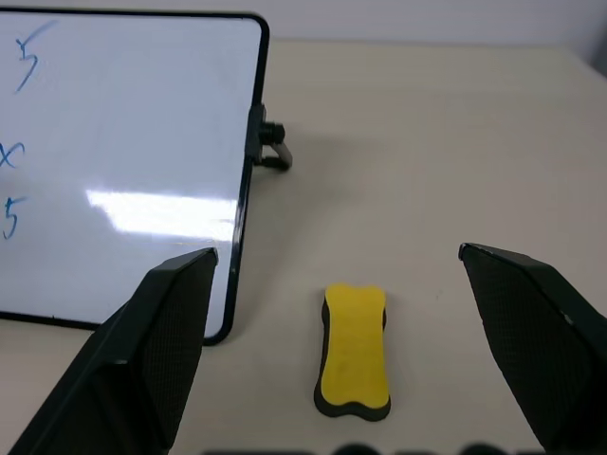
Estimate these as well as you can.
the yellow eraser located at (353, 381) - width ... 32 millimeters.
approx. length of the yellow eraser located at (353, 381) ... 71 millimeters.
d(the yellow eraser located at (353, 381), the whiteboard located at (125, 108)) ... 213 millimeters.
